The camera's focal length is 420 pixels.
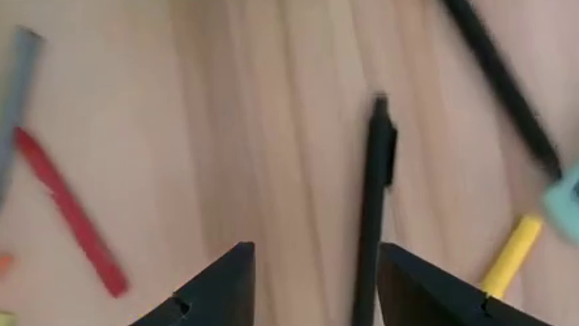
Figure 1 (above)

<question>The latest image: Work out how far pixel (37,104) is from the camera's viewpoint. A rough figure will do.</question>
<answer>That's 0.19 m.</answer>
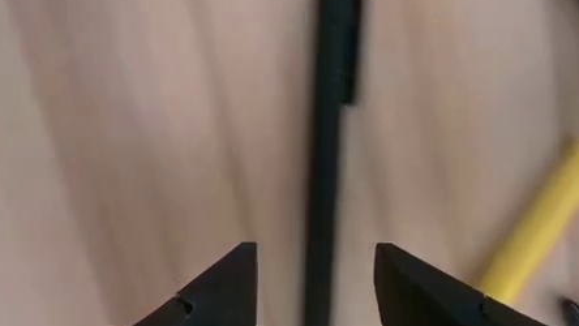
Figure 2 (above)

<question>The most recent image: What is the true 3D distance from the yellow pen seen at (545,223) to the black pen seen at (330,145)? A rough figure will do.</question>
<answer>About 0.07 m.</answer>
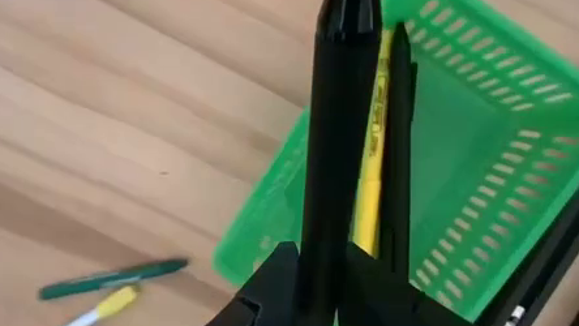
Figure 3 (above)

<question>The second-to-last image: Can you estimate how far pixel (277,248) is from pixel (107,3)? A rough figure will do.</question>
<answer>Close to 0.08 m.</answer>
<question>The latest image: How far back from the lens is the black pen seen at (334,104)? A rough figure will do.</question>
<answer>0.07 m.</answer>
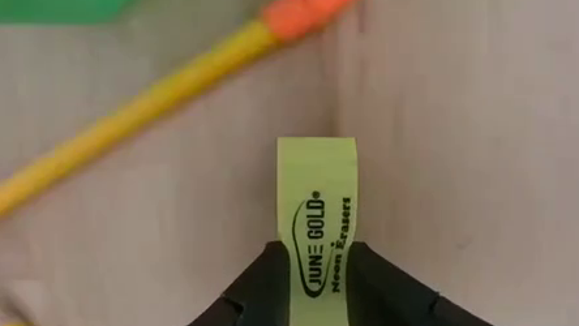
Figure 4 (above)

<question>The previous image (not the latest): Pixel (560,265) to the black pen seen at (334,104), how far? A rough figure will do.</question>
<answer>roughly 0.21 m</answer>
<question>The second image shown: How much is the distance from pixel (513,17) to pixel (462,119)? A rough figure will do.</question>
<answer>Around 0.03 m, point to point.</answer>
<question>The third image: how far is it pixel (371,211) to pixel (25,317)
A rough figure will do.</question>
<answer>I get 0.21 m.</answer>
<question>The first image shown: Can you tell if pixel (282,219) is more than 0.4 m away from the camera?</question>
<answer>No</answer>
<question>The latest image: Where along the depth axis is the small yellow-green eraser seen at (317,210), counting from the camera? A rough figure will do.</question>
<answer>Roughly 0.10 m.</answer>
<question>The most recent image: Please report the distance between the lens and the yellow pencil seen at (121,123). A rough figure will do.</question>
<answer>I'd estimate 0.12 m.</answer>
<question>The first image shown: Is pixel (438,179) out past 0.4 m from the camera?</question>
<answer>No</answer>
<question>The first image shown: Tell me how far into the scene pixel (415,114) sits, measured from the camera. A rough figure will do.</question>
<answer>0.20 m from the camera.</answer>
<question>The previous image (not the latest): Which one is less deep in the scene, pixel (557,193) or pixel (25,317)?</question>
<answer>Should be pixel (557,193).</answer>
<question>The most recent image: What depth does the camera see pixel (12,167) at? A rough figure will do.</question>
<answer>Its depth is about 0.12 m.</answer>
